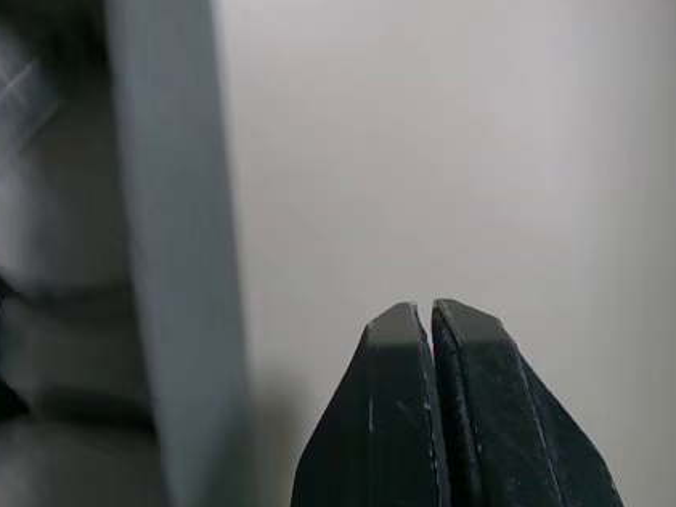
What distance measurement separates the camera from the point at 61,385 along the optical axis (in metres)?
0.107

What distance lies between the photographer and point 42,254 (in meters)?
0.117

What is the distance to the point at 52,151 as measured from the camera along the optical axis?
0.390 ft

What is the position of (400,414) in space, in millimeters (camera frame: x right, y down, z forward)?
(7, 17, 67)

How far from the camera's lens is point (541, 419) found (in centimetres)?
6.6

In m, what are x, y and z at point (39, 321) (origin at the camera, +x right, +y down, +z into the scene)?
(-0.053, 0.012, 0.114)

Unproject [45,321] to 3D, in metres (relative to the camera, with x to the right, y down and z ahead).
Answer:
(-0.052, 0.012, 0.114)

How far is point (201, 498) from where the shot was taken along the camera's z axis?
0.085 m

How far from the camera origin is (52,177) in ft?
0.391

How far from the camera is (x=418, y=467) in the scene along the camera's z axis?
61 millimetres

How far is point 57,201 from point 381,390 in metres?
0.079

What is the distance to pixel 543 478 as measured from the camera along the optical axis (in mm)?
60

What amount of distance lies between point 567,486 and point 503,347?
0.063 feet

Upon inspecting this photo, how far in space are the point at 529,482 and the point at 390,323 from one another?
29 mm

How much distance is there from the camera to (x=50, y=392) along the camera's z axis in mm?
106
